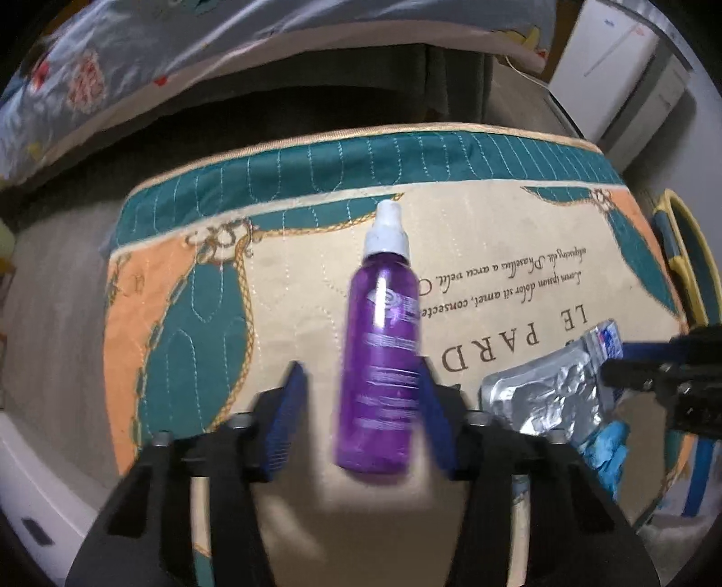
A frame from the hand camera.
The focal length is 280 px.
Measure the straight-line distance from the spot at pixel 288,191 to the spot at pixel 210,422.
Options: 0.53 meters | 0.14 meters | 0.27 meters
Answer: 0.14 meters
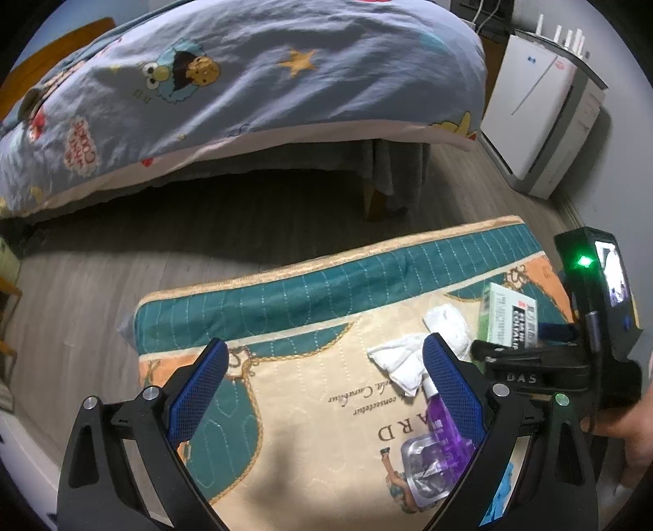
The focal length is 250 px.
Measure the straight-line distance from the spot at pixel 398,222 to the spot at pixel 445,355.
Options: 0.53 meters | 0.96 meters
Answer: 0.53 meters
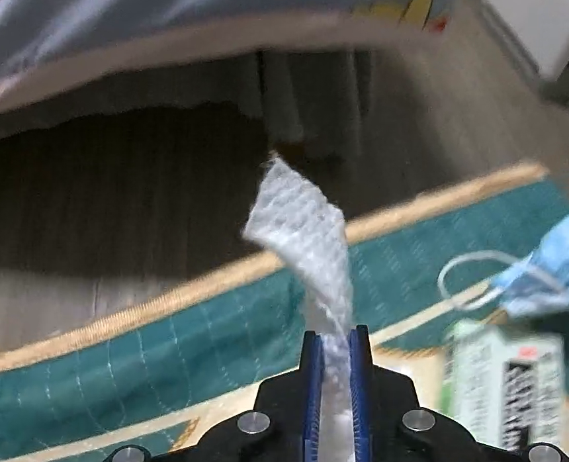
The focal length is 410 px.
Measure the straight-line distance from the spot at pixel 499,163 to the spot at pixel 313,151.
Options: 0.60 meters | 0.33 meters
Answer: 0.33 meters
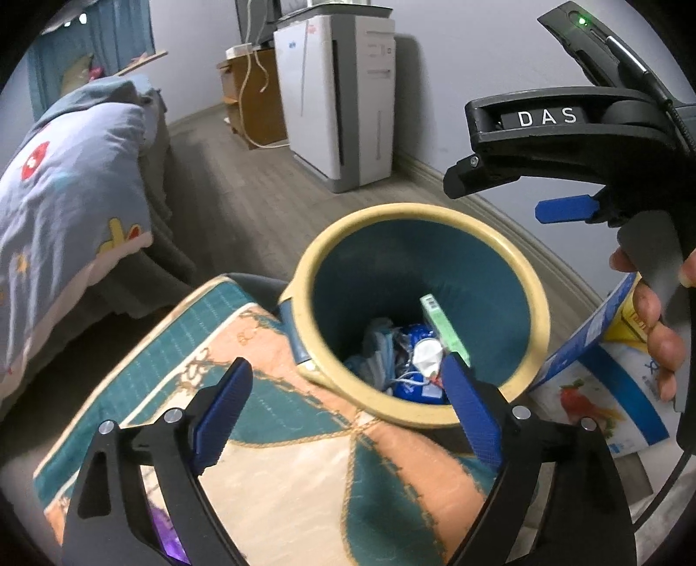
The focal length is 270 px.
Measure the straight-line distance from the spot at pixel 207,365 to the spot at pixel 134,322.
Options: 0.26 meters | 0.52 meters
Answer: 0.52 meters
